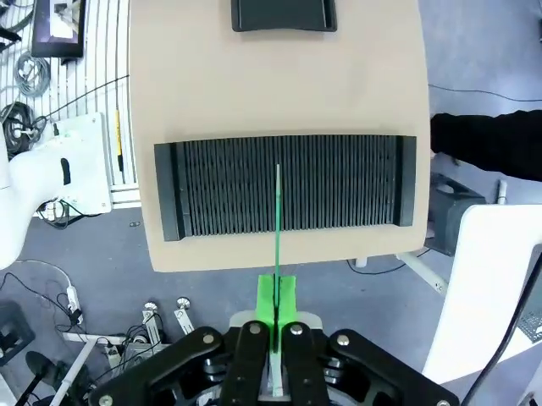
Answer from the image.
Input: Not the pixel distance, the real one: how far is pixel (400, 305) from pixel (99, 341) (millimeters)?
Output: 1924mm.
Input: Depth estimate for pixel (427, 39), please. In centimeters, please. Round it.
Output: 132cm.
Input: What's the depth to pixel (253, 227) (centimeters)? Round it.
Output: 57cm.
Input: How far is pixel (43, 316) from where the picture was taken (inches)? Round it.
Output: 62in.
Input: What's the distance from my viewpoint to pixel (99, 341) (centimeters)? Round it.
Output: 160cm.
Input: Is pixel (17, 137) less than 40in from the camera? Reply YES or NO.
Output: YES.
